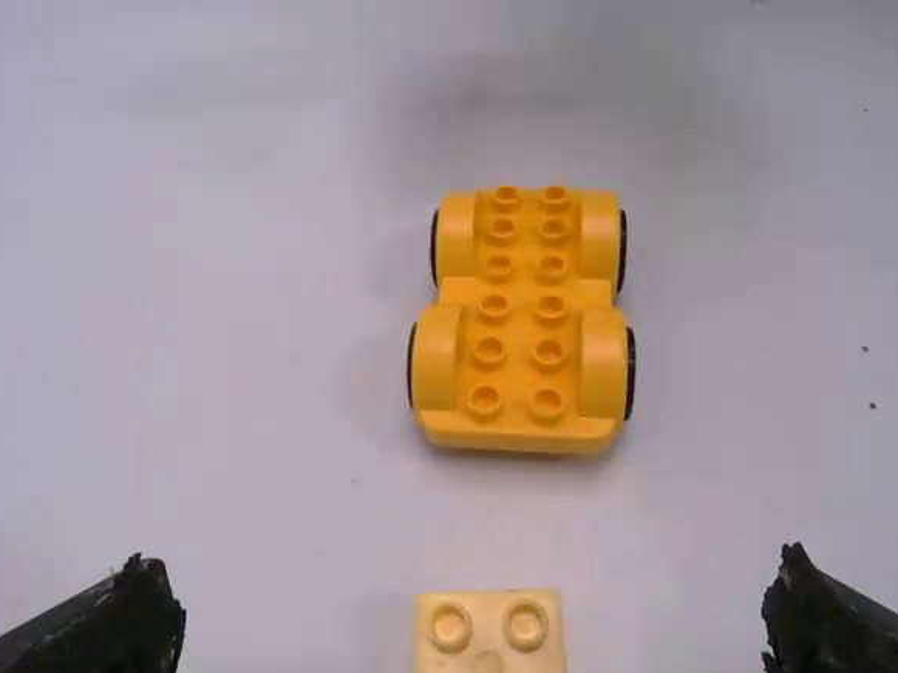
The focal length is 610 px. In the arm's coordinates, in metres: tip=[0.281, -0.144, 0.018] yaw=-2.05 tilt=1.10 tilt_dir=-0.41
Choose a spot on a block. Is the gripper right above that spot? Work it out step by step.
Block: at (490, 670)
Spot straight below the gripper: (492, 647)
Offset right in the image ≈ 0.000 m
Offset up in the image ≈ -0.004 m
Image right, in the arm's axes = (cos(yaw), sin(yaw)) = (cos(-2.05), sin(-2.05)) = (-0.461, -0.887)
Image up, in the arm's axes = (-sin(yaw), cos(yaw)) = (0.887, -0.461)
Move = offset right × image right + offset up × image up = 0.000 × (-0.461, -0.887) + (-0.004) × (0.887, -0.461) = (-0.004, 0.002) m
Goal = tip + move = (0.281, -0.144) + (-0.004, 0.002) = (0.277, -0.142) m
Length of the move = √((-0.004)² + 0.002²) = 0.004 m
Lined up (within 0.02 m)? 0.004 < 0.02, so yes
